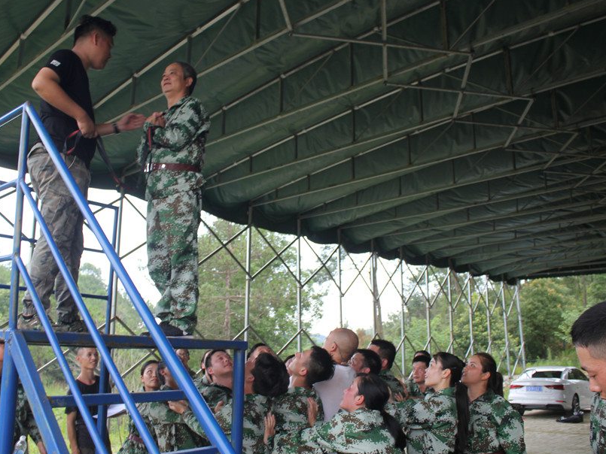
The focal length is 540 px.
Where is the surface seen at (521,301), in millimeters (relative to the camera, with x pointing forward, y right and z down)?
(27211, 10644, 3654)

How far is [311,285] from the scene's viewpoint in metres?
18.1

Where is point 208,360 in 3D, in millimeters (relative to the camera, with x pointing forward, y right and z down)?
(3471, -603, 855)

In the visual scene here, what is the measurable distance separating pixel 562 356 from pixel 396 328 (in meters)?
8.20

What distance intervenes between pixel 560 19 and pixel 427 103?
1.77 m

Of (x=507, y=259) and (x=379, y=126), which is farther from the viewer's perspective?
(x=507, y=259)

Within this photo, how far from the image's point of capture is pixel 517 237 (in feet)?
43.3

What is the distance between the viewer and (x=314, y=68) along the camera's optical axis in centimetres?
624

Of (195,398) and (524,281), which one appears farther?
(524,281)

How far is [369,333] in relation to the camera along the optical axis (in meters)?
17.9

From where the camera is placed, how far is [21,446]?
3588mm

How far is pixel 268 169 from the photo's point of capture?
7.96 m

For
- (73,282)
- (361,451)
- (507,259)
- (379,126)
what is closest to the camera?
(73,282)

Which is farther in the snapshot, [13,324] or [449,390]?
[449,390]

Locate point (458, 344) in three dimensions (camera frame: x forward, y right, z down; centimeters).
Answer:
(2612, 729, 555)

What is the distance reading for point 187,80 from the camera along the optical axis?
9.43 feet

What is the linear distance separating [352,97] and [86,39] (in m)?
4.23

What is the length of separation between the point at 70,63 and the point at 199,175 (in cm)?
83

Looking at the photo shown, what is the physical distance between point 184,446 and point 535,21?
15.0ft

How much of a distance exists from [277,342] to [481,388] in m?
11.5

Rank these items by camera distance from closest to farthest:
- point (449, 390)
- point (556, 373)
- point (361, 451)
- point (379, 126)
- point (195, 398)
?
point (195, 398)
point (361, 451)
point (449, 390)
point (379, 126)
point (556, 373)

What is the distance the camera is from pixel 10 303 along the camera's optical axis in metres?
2.09

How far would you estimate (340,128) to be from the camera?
7464 millimetres
